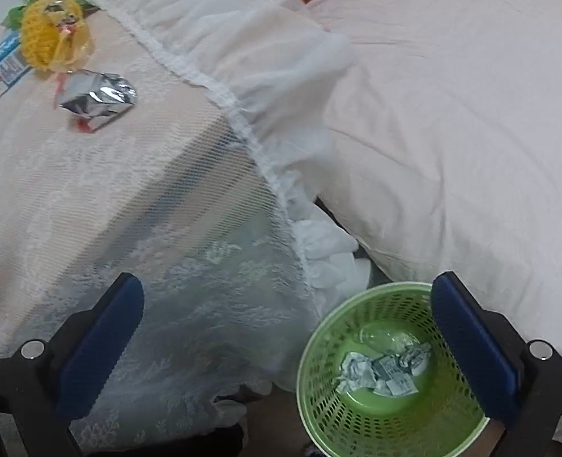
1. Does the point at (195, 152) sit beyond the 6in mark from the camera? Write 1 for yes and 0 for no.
1
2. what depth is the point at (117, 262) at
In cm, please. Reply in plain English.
From the lens, the point at (117, 262) is about 22.0cm away.
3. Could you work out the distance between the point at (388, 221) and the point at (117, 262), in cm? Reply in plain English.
The distance from the point at (388, 221) to the point at (117, 262) is 39.8cm.
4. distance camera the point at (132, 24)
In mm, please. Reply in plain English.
The z-distance from the camera to the point at (132, 24) is 271mm.
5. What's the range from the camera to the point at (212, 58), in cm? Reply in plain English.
In camera coordinates, the point at (212, 58) has a depth of 22.0cm.
